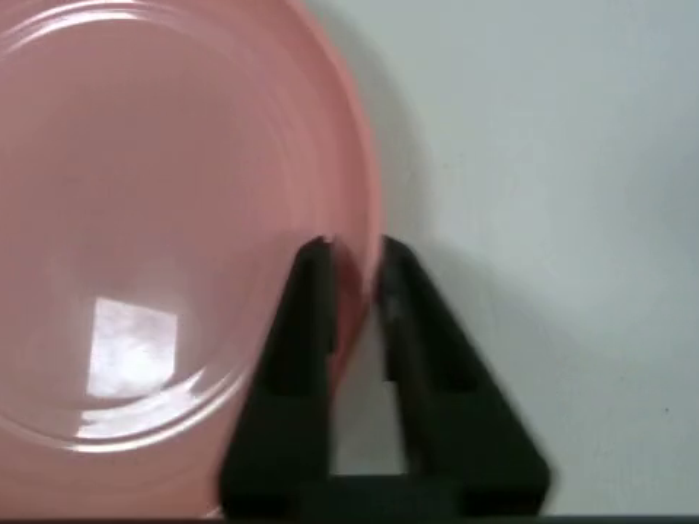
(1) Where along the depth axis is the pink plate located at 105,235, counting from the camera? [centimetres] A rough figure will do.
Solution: The pink plate located at 105,235 sits about 15 centimetres away.
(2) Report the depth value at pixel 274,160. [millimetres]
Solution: 142 millimetres or so.
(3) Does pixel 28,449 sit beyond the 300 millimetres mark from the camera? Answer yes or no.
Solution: no
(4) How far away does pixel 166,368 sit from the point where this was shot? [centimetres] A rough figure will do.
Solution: Roughly 14 centimetres from the viewpoint.
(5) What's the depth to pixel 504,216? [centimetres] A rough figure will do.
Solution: Close to 14 centimetres.
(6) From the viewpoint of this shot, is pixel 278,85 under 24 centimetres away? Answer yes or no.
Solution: yes
